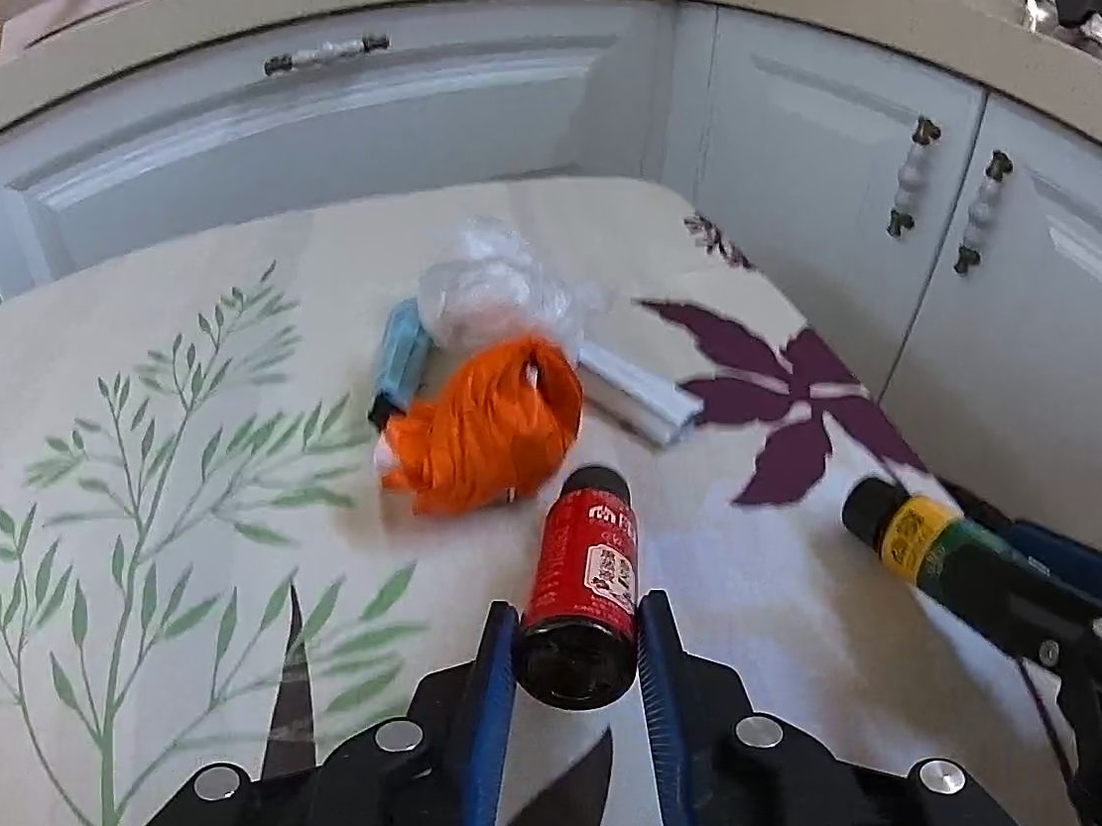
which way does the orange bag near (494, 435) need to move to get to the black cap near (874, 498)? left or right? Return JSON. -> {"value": "right"}
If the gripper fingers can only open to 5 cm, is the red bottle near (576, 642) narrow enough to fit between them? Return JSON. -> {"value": true}
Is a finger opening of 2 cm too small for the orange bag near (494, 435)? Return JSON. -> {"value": true}
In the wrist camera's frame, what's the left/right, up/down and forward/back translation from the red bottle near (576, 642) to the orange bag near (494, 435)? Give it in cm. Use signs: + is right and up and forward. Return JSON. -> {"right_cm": -2.1, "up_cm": 4.0, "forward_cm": 4.6}
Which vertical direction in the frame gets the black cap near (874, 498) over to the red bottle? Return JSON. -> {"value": "down"}
